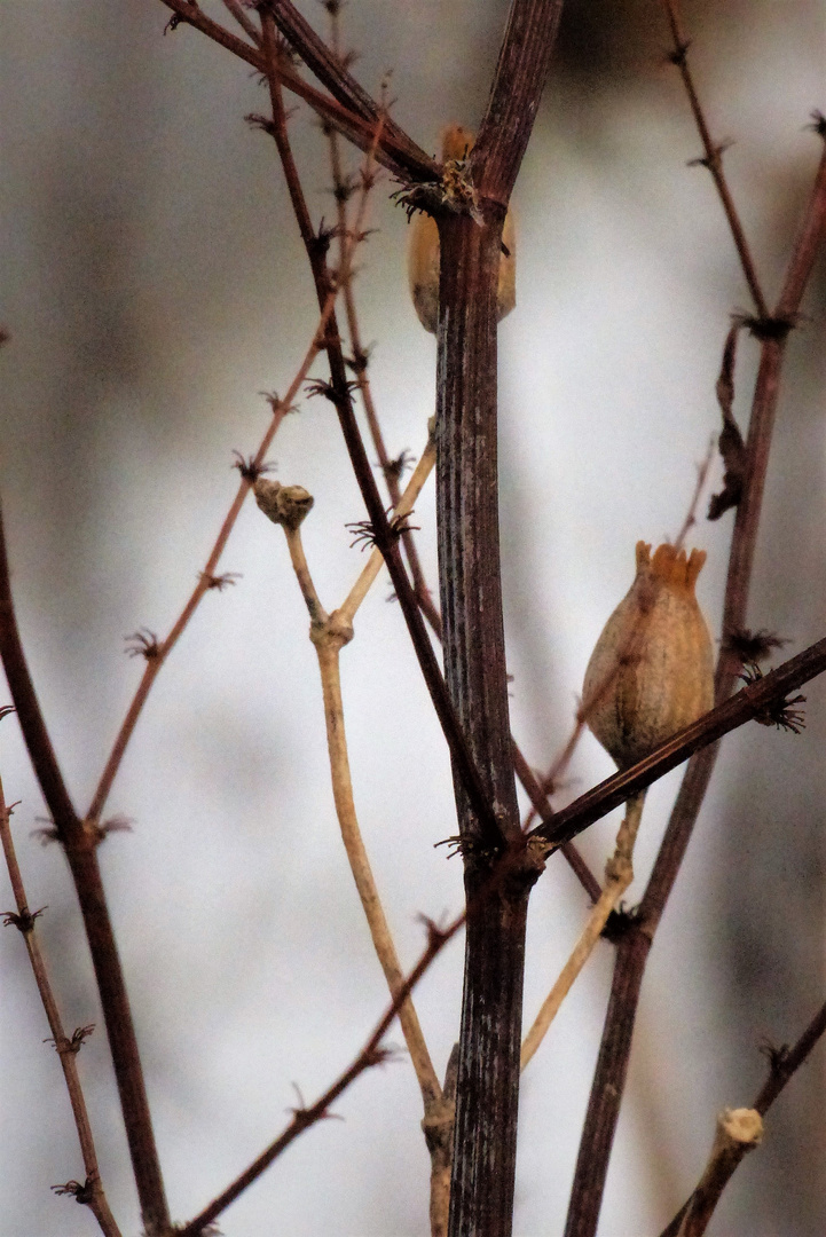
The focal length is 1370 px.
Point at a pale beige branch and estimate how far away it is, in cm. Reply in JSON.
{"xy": [340, 766], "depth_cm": 9.9}
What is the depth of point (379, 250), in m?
0.122
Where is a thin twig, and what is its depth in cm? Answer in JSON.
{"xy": [202, 578], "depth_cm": 10.5}
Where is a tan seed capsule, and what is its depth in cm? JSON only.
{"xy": [652, 659], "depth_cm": 9.3}
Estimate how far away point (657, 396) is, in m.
0.127
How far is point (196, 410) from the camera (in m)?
0.116
